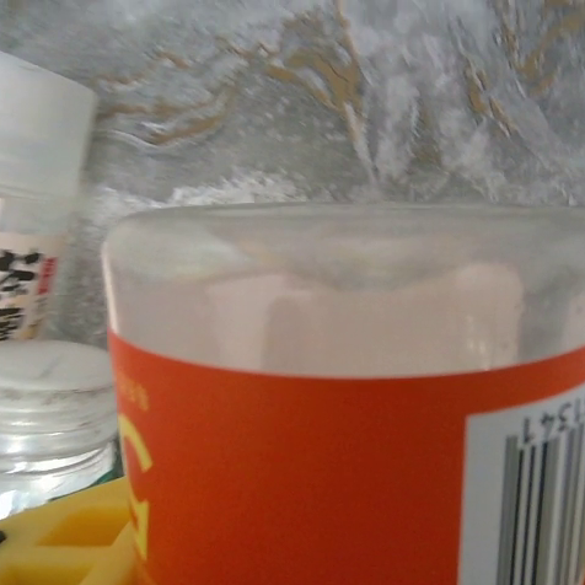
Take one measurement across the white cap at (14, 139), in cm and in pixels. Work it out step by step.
Physical size: about 3.3 cm
Endpoints: (5, 189), (29, 64)
Size in the image = sqrt((29 - 5)^2 + (189 - 64)^2) = 127 px
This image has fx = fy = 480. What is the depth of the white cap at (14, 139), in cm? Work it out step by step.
Depth = focal length * physical size / size in the image = 480 * 3.3 / 127 = 12.5 cm
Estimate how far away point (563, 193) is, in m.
0.111
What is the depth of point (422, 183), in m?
0.121
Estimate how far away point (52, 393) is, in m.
0.120
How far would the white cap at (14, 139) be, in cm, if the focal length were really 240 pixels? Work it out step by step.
Depth = focal length * physical size / size in the image = 240 * 3.3 / 127 = 6.2 cm
